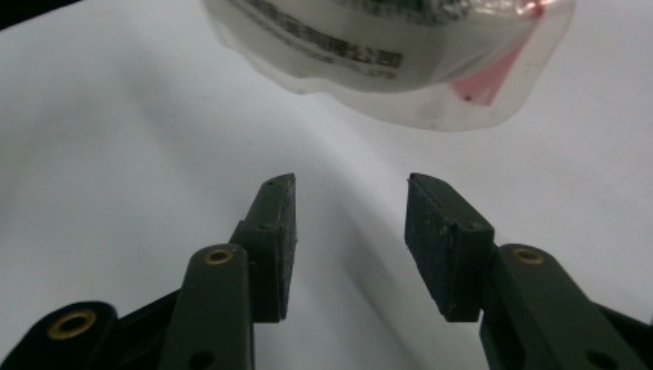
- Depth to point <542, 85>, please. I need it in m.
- 0.177 m.
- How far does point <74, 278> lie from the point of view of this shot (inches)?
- 5.8 in.
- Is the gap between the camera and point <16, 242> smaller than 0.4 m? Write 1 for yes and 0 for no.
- 1
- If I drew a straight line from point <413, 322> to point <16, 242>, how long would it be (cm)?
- 18.6 cm.
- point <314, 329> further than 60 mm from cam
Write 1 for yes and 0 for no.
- 1
